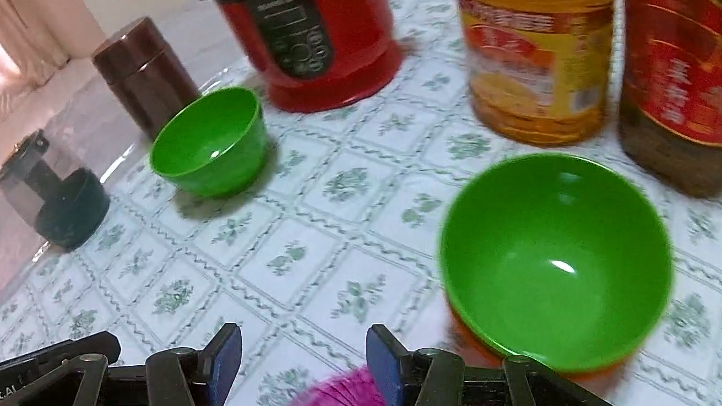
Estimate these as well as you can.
Question: The arm sets a ruler down so it separates the brown canister from the red pressure cooker. Which side of the ruler is the red pressure cooker on in the image, left or right?
Answer: Right

Question: Would shifting the brown canister to the right, in the camera's view, reduce its clearance from the red pressure cooker?
Answer: Yes

Question: If a grasp were aimed at the exact centre of this view, on which side of the gripper would the lone green bowl located at column 210, row 141 be, right or left?
Answer: Left

Question: Trimming the image from the top edge downward, which of the brown canister or the red pressure cooker stays visible longer?
Answer: The brown canister

Question: Measuring distance in pixels from the image's bottom edge, which of the red pressure cooker or the brown canister is closer?
Answer: The brown canister

